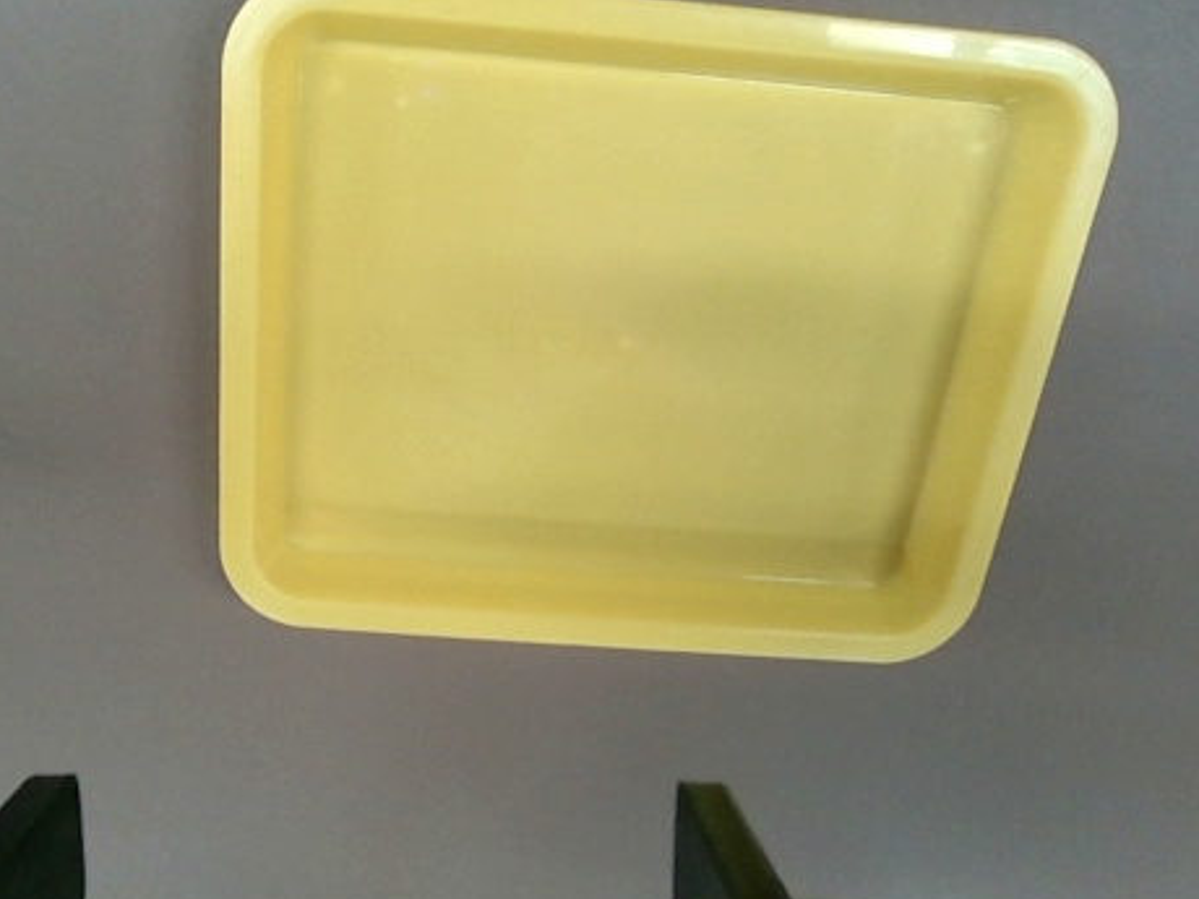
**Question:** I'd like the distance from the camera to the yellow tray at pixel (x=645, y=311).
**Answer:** approximately 42.3 cm

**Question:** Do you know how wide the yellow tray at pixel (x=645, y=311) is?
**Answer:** approximately 33.0 cm

